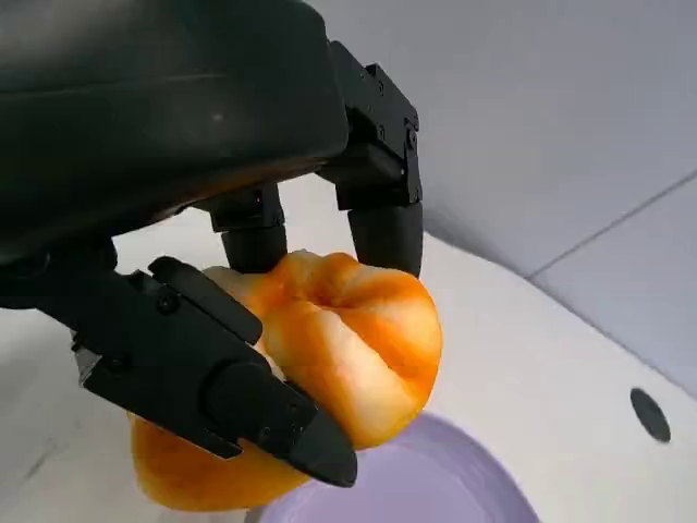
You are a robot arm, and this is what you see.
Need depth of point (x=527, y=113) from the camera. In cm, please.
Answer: The depth is 35.7 cm.
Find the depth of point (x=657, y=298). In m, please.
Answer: Close to 0.440 m.
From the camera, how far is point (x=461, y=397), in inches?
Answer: Roughly 13.0 in.
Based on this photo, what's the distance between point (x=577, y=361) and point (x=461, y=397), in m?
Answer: Estimated: 0.188 m.
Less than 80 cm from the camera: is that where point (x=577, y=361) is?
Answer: yes
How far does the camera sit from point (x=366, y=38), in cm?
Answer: Its depth is about 36.1 cm.
